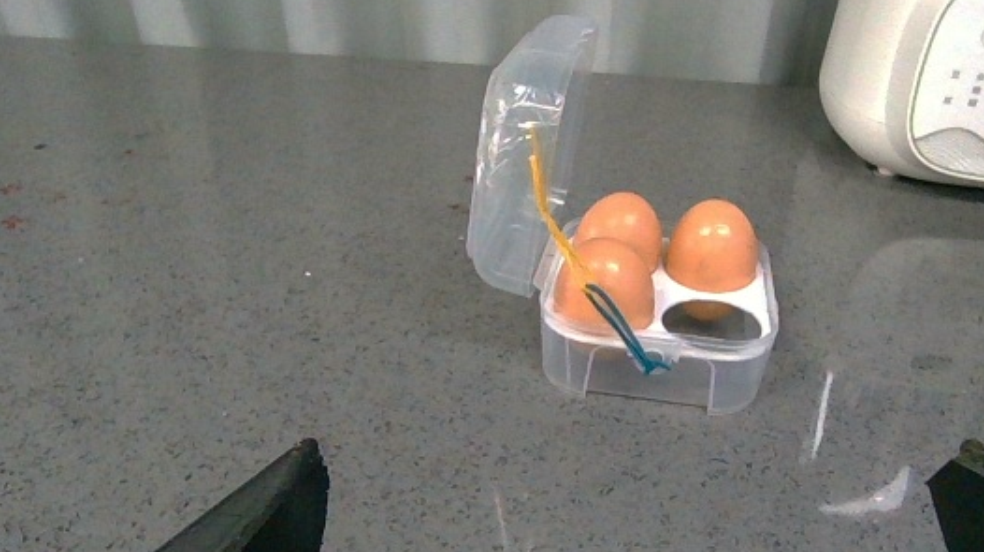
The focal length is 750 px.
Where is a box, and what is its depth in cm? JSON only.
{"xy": [717, 360], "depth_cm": 29.2}
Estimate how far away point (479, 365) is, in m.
0.33
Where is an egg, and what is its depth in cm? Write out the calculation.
Pixel: (622, 216)
Opposite edges: (588, 211), (661, 239)
Size in pixels = sqrt((661 - 588)^2 + (239 - 211)^2) = 78 px
Physical size: about 3.6 cm
Depth = focal length * physical size / size in pixels = 750 * 3.6 / 78 = 34.6 cm
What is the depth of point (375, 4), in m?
0.73
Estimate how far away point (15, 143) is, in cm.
52.3
